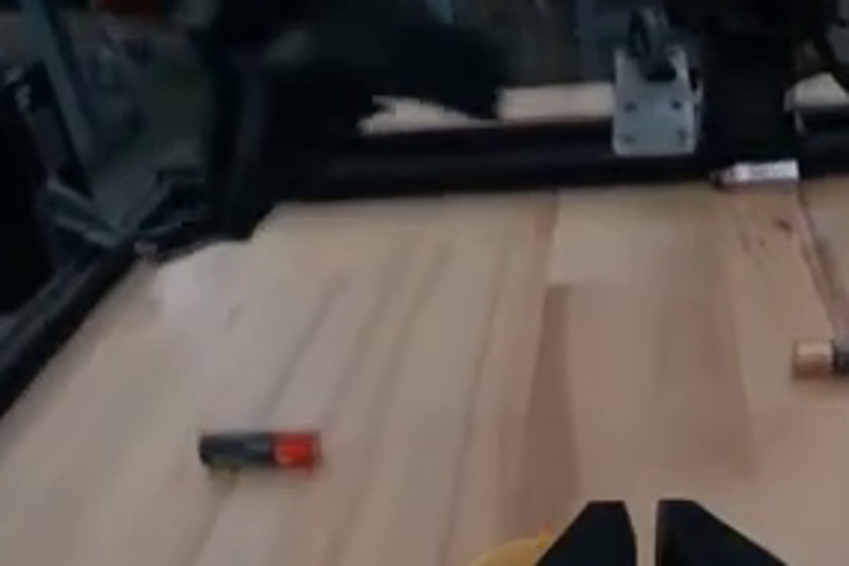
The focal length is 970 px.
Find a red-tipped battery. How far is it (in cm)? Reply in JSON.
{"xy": [230, 448], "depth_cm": 39.8}
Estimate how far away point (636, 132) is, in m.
0.61
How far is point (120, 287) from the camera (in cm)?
54.8
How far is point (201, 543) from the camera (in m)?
0.37
